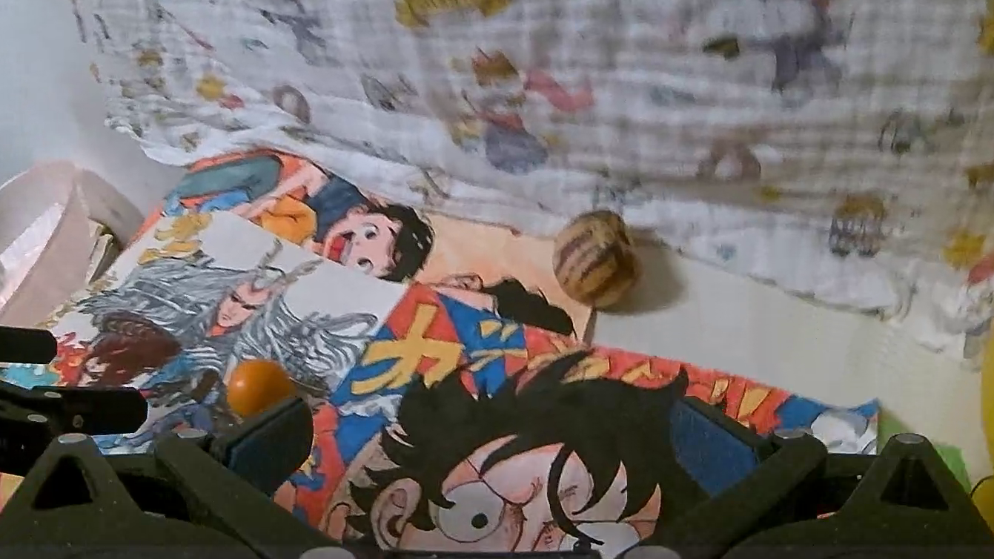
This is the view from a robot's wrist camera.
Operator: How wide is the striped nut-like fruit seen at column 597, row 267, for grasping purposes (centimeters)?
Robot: Approximately 4.4cm
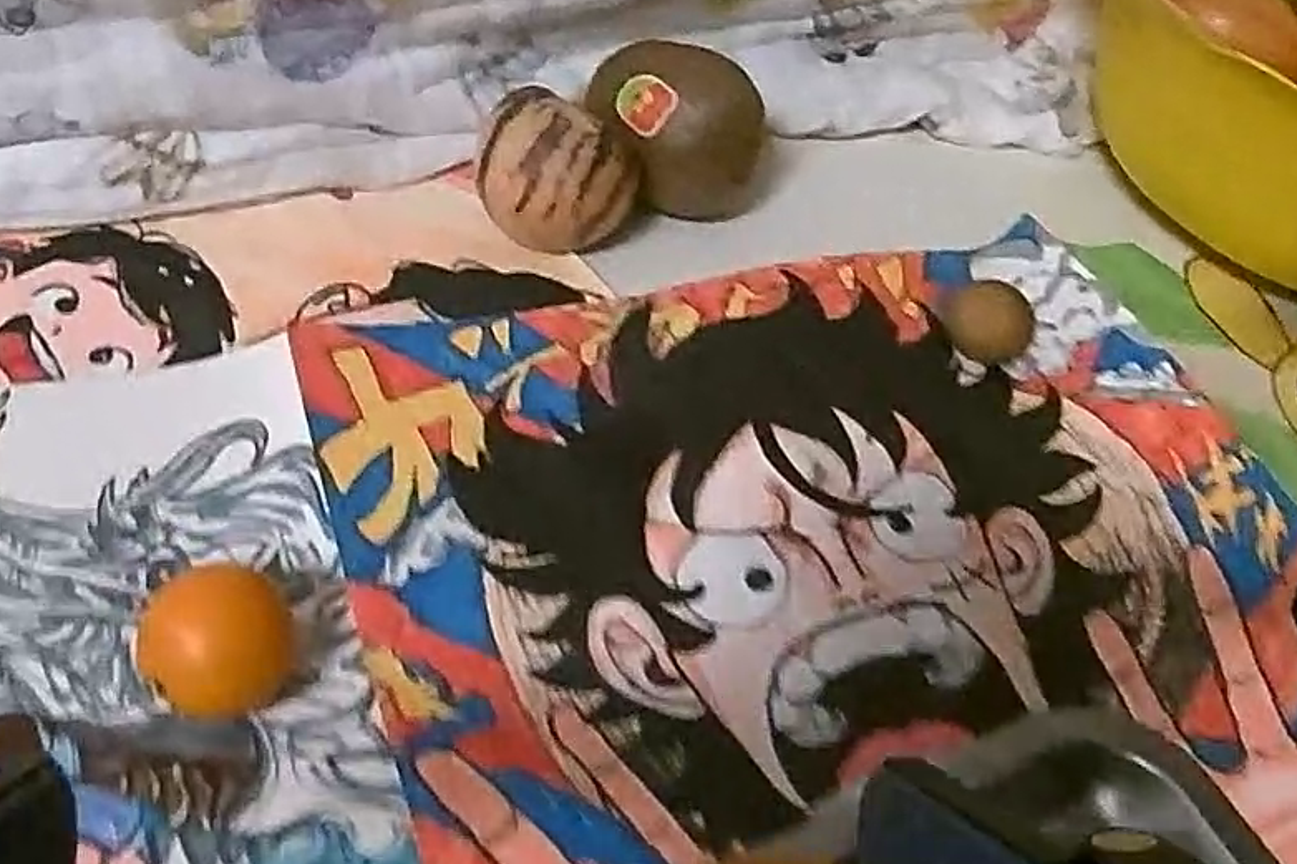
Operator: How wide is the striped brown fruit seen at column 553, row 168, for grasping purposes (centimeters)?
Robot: Approximately 5.1cm
